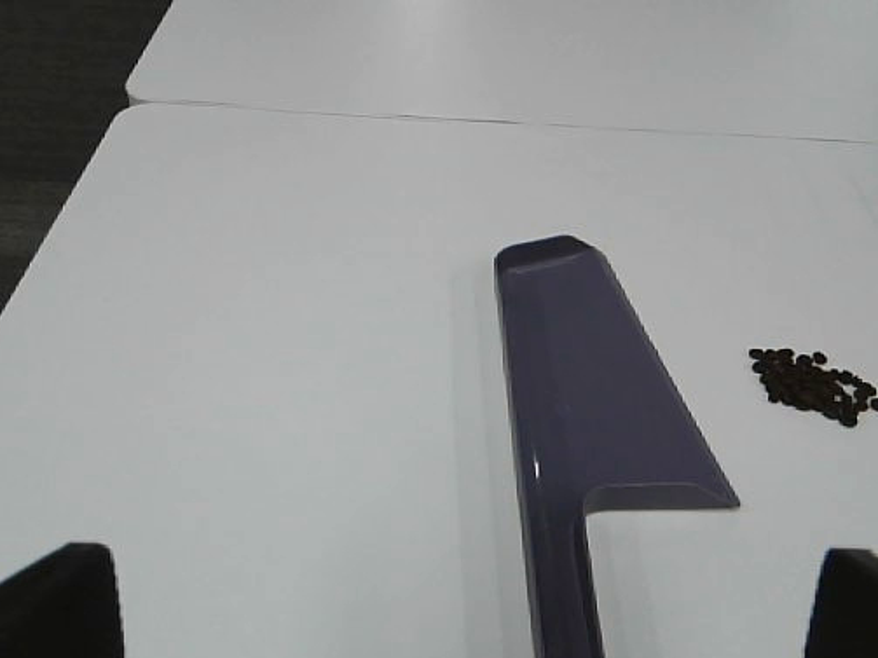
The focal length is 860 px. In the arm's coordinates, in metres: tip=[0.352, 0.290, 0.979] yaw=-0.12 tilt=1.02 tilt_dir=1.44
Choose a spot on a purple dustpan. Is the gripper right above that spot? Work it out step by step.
Purple dustpan: at (606, 393)
Going straight down, the gripper lands: below the picture
Offset right in the picture ~ 0.088 m
Offset up in the picture ~ 0.235 m
Picture right, in the arm's axes = (cos(yaw), sin(yaw)) = (cos(-0.12), sin(-0.12)) = (0.993, -0.120)
Picture up, in the arm's axes = (-sin(yaw), cos(yaw)) = (0.120, 0.993)
Move = offset right * picture right + offset up * picture up = 0.088 * (0.993, -0.120) + 0.235 * (0.120, 0.993) = (0.116, 0.223) m
Target = tip + move = (0.352, 0.290) + (0.116, 0.223) = (0.468, 0.513) m
Distance to move = sqrt(0.116**2 + 0.223**2) = 0.251 m
Lined up (within 0.02 m)? 0.251 >= 0.02, so no
